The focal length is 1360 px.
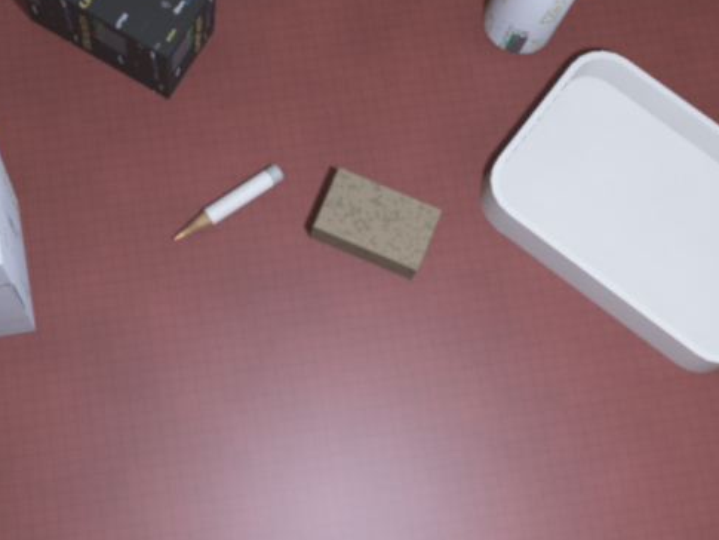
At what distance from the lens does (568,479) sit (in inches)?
37.73

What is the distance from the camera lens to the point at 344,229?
0.95 metres

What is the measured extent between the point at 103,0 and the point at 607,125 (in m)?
0.38

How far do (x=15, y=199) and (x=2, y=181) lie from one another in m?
0.09

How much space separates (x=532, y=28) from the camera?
0.99 meters

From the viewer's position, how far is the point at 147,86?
3.241 feet

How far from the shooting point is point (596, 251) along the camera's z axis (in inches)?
39.34

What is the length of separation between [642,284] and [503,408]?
0.14m

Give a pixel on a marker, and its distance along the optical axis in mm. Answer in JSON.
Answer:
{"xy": [234, 199], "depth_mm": 964}

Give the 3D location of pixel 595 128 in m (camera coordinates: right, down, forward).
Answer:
(0.174, -0.105, 1.023)

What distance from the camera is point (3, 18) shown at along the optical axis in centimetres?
99.0

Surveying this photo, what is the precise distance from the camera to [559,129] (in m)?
1.02

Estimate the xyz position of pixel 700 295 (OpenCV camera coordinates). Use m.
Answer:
(0.244, 0.018, 1.001)

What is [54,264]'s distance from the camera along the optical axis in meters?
0.95
